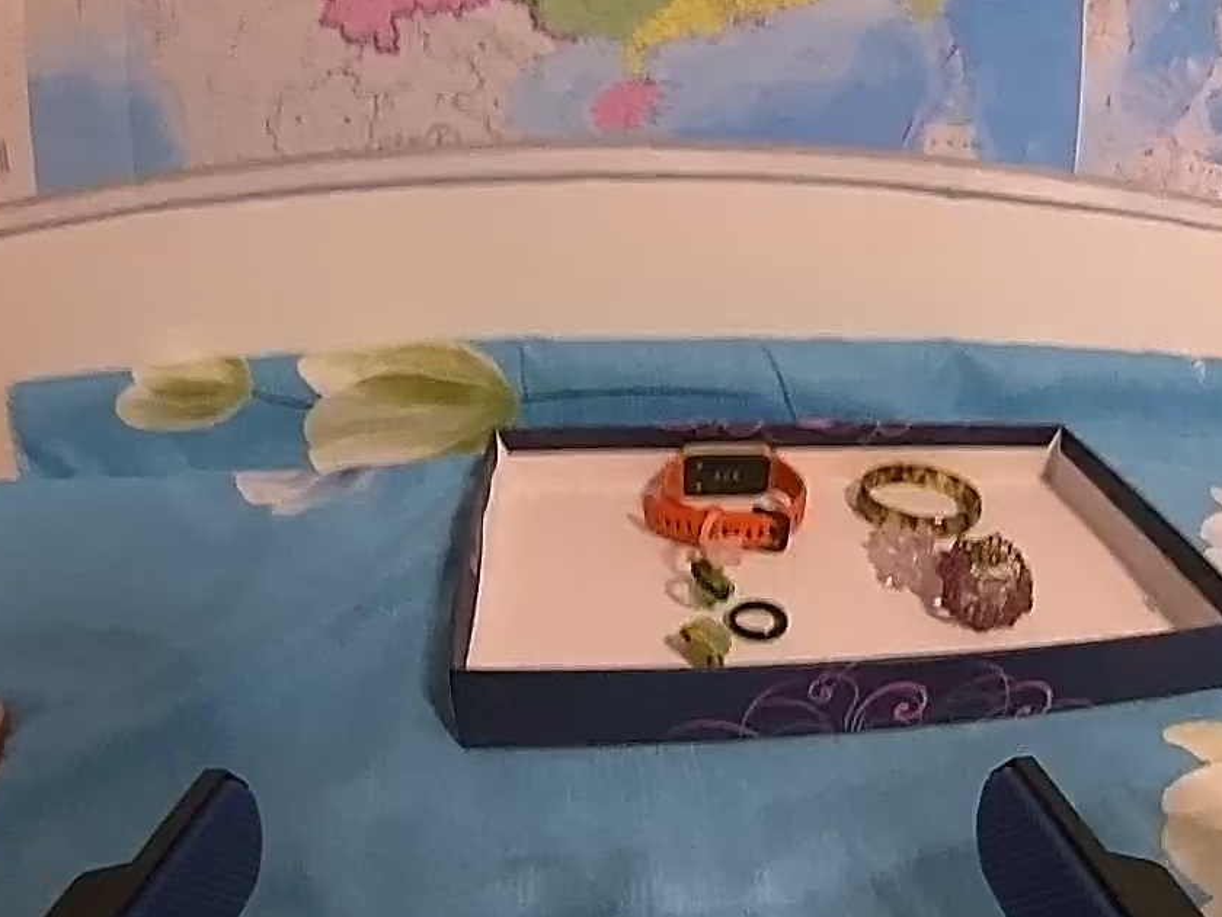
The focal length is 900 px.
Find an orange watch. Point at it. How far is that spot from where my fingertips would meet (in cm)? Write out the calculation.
Where the fingertips would meet: at (614, 752), depth ≈ 13.1 cm
Orange watch: at (726, 469), depth ≈ 41.3 cm
Ahead = object depth - fingertip depth = 41.3 - 13.1 = 28.2 cm
Right of the fingertips ≈ 5.2 cm
Down from the fingertips ≈ -5.8 cm
Total distance = √(ahead² + right² + down²) = √(28.2² + 5.2² + (-5.8)²) = 29.3 cm
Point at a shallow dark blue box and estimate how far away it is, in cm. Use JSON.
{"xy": [1017, 667], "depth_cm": 27.0}
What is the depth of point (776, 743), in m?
0.28
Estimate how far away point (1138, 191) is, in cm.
47.6
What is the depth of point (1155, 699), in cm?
28.4
